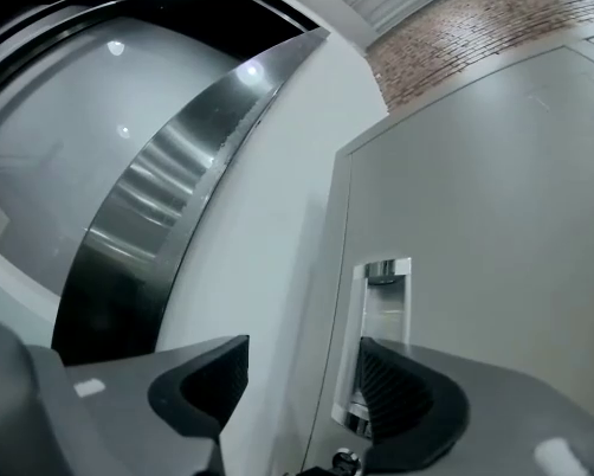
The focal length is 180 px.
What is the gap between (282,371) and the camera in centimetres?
14.2

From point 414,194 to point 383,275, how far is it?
2.52 inches

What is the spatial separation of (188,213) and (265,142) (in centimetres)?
13.4

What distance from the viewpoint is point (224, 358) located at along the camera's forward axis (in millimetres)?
61

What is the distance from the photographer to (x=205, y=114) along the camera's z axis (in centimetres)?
16.1

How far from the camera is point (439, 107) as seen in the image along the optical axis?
11.8cm

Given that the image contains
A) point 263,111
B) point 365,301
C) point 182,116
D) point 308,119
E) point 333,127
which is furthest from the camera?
point 333,127

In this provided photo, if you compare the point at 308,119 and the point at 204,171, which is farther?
the point at 308,119

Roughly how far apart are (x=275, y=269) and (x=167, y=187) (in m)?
0.118

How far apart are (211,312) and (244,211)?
0.307 ft

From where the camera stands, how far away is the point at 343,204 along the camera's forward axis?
17.2cm

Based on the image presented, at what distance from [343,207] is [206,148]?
0.144 meters

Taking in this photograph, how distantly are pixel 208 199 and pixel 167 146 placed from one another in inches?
2.51

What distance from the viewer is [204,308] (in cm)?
12.2

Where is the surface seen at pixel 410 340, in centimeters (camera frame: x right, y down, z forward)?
(7.4, 6.6, 9.4)

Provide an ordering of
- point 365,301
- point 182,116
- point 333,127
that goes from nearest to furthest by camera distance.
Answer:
point 365,301
point 182,116
point 333,127

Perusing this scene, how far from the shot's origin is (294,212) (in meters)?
0.205

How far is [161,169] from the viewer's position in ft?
0.410

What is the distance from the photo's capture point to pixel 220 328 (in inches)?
4.90

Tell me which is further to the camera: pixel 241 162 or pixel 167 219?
pixel 241 162

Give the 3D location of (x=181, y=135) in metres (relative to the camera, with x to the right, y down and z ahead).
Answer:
(-0.108, -0.097, 0.142)

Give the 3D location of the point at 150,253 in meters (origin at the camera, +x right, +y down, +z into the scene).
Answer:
(-0.104, 0.010, 0.107)
